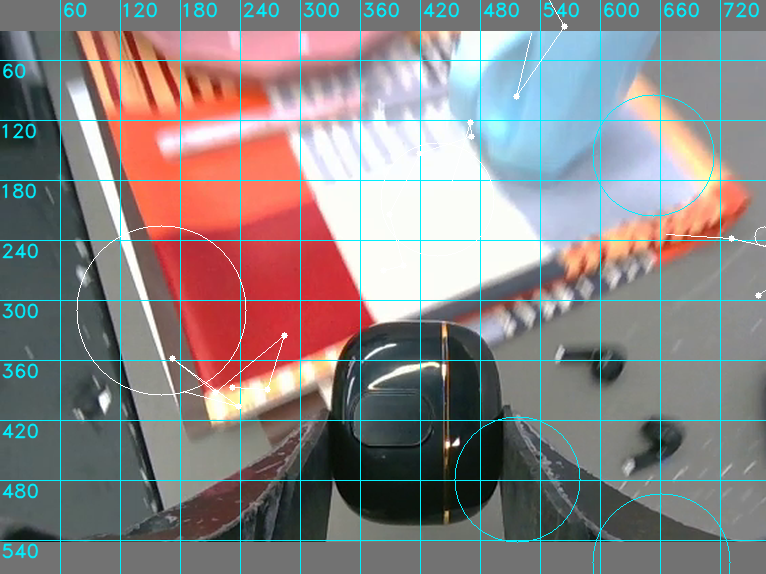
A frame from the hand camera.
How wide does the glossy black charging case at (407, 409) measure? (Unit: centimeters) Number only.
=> 4
